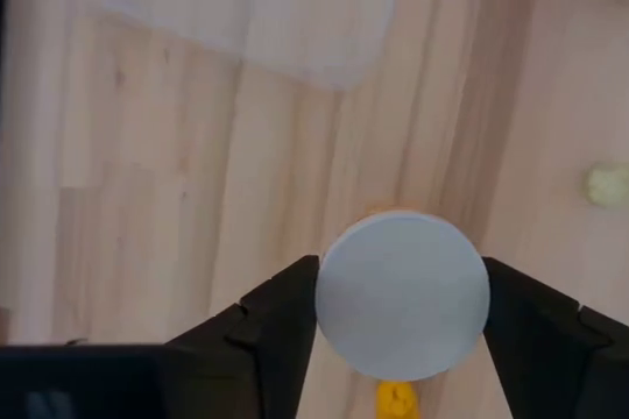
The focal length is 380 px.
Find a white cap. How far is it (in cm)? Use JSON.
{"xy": [402, 290], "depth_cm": 8.7}
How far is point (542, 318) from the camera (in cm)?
7.3
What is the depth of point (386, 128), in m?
0.191
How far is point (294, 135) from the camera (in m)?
0.194
